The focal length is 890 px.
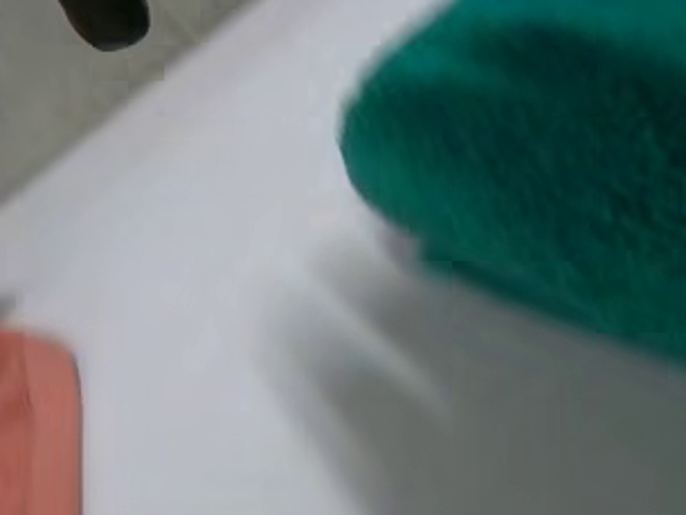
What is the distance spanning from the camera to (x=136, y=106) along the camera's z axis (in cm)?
63.4

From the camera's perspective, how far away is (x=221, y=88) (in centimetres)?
52.9

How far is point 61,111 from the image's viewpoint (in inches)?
25.41

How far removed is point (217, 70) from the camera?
57.5 centimetres

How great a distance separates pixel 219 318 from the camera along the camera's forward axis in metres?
0.296

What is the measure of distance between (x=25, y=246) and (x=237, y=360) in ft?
0.914

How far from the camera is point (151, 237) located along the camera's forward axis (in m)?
0.393

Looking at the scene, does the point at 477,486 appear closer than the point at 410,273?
Yes

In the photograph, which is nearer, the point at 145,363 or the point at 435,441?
the point at 435,441

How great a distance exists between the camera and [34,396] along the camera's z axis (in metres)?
0.314

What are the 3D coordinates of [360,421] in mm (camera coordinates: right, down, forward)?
(5, 39, 214)

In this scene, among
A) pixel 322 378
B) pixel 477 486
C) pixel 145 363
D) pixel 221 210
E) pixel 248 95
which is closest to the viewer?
pixel 477 486

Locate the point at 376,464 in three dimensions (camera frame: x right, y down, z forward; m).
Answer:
(0.008, 0.046, 0.199)

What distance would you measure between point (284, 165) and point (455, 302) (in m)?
0.158

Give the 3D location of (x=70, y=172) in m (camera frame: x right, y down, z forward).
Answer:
(-0.176, -0.057, 0.604)

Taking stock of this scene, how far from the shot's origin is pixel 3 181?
0.645m

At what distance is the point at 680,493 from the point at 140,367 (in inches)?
7.72

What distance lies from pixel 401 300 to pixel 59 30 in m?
0.472

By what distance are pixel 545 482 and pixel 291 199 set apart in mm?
190

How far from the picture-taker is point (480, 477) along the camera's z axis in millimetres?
179

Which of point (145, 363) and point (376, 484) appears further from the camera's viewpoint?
point (145, 363)

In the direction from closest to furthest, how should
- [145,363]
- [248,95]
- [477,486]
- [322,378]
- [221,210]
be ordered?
[477,486] → [322,378] → [145,363] → [221,210] → [248,95]

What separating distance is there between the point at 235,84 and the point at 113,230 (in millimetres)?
134
